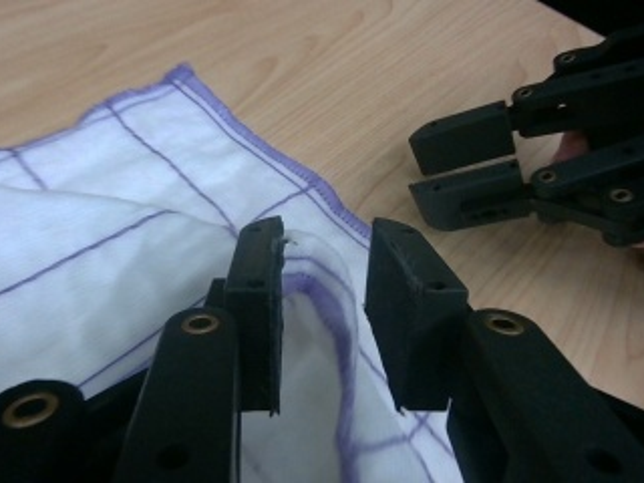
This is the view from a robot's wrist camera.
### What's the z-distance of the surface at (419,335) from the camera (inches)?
Approx. 3.0 in.

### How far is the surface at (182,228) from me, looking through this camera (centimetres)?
Approx. 16.6 cm.

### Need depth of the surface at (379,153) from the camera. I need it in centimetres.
Approx. 22.2 cm.

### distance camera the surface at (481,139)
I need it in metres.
Approx. 0.188 m.

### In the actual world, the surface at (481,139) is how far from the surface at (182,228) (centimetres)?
Approx. 12.8 cm.

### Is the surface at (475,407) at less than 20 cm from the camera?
Yes.

